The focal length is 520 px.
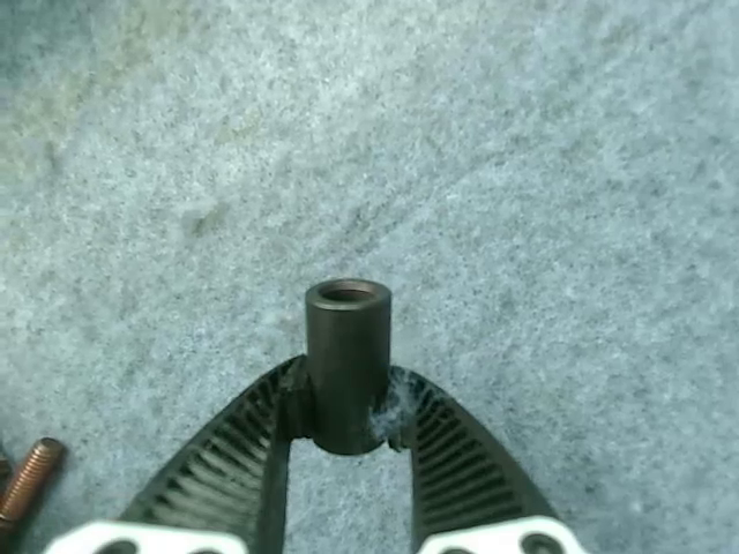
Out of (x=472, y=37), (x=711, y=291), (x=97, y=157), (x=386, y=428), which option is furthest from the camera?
(x=97, y=157)

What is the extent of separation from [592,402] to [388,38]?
12.7 centimetres

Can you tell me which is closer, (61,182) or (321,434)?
(321,434)

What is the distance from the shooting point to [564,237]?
0.151 metres

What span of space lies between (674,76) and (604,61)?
0.020 m

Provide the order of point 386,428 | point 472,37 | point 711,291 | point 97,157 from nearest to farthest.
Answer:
point 386,428
point 711,291
point 472,37
point 97,157

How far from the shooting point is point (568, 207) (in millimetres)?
151

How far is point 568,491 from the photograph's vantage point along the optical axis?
14.5cm

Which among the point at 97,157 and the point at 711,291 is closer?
the point at 711,291

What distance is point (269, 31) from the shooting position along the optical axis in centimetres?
17.7

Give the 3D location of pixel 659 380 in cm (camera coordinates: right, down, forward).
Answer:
(7.5, 2.8, 14.2)

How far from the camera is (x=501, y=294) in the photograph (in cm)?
15.3

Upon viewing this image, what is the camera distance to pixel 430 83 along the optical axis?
0.537 ft

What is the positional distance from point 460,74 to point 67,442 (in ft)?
0.593

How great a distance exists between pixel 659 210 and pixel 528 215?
3.5cm

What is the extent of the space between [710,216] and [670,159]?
19 mm

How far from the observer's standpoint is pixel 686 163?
0.145m

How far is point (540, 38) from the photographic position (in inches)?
6.19

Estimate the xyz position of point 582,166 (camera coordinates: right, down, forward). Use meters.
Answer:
(0.058, -0.032, 0.151)

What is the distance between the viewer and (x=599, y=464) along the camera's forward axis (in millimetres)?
144

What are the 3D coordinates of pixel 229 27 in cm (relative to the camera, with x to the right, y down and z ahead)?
(-5.3, -8.7, 18.1)

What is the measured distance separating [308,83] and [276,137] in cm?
2.1

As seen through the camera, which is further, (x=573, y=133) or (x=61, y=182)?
(x=61, y=182)
